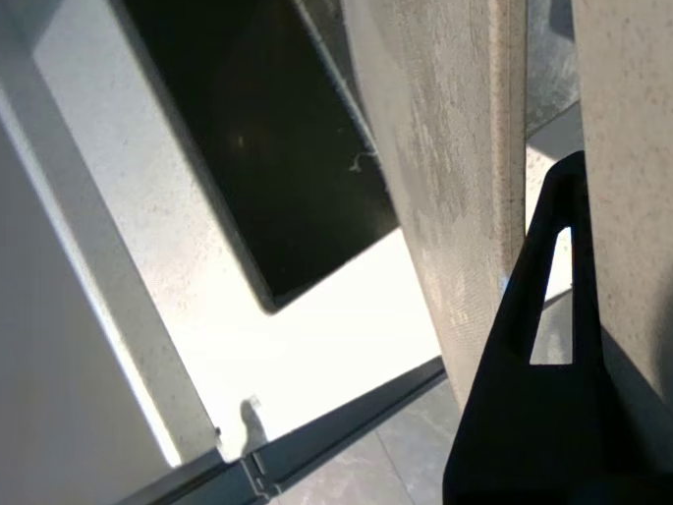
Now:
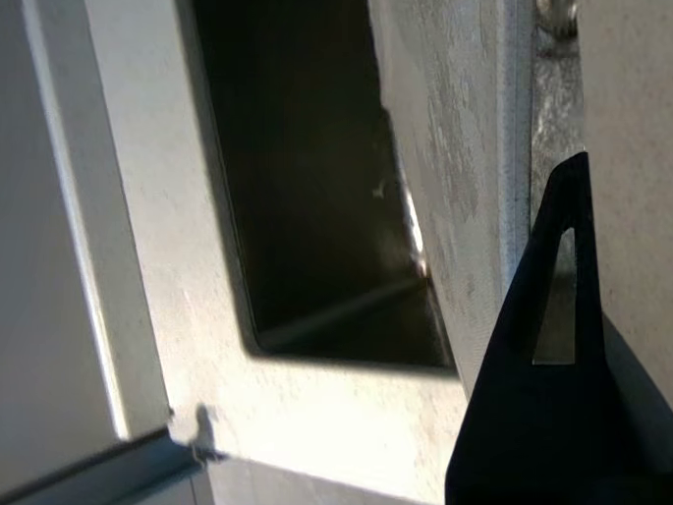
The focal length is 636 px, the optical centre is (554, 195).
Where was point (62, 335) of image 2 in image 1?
[91, 376]
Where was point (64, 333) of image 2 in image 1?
[92, 374]
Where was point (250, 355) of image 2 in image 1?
[267, 311]
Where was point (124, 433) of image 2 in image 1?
[176, 461]
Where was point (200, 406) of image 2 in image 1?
[243, 403]
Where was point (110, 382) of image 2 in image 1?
[149, 413]
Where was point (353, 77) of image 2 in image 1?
[299, 72]
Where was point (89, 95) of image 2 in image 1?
[67, 155]
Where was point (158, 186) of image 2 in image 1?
[147, 204]
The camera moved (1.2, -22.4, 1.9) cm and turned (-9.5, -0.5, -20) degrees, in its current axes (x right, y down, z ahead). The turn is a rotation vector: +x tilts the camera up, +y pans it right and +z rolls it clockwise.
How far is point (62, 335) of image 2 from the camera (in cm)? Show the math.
In image 1: (91, 376)
Lens distortion: small
Corrected for the turn = (91, 376) rotated by (9.5, 0.5, 20) degrees = (89, 104)
Shift in y = 104 - 335 = -231 px
Pixels from centre = 104 - 195 = -91 px
Depth = (focal length * move down - pixels from centre * move ahead) / shift = (636 * (-22.4) - (-91) * 1.9) / (-231) = (-14246.4 - (-172.9)) / (-231) = -14073.5 / (-231) = 60.9 cm
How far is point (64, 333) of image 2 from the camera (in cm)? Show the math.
In image 1: (92, 374)
Lens distortion: small
Corrected for the turn = (92, 374) rotated by (9.5, 0.5, 20) degrees = (91, 103)
Shift in y = 103 - 333 = -230 px
Pixels from centre = 103 - 195 = -92 px
Depth = (focal length * move down - pixels from centre * move ahead) / shift = (636 * (-22.4) - (-92) * 1.9) / (-230) = (-14246.4 - (-174.8)) / (-230) = -14071.6 / (-230) = 61.2 cm
